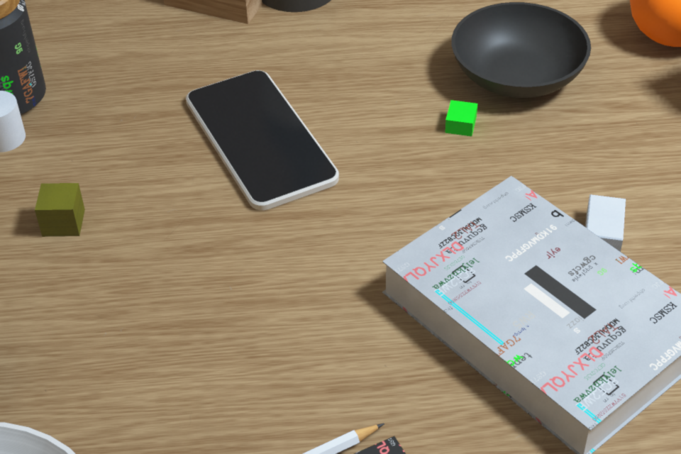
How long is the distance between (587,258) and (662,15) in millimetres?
275

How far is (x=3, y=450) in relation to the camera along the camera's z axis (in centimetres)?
74.1

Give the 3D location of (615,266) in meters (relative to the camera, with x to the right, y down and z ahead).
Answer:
(0.186, 0.027, 0.832)

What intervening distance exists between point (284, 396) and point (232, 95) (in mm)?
302

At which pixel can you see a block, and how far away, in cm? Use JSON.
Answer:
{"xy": [59, 209], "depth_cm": 88.9}

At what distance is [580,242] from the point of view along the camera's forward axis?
0.848 metres

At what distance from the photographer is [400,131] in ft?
3.223

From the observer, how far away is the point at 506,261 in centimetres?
83.8

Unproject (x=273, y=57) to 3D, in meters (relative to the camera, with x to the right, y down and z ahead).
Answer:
(-0.057, -0.145, 1.053)

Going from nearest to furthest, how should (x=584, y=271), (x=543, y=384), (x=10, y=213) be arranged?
1. (x=543, y=384)
2. (x=584, y=271)
3. (x=10, y=213)

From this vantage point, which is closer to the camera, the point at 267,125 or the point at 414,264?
the point at 414,264

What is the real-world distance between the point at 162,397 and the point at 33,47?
1.104 ft

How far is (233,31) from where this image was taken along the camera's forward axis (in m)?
1.080

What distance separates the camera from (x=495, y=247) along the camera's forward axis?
847 millimetres

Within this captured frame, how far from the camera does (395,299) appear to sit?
2.809ft

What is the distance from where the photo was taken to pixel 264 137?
968mm

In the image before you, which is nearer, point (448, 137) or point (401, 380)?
point (401, 380)

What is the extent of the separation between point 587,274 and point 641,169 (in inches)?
6.08
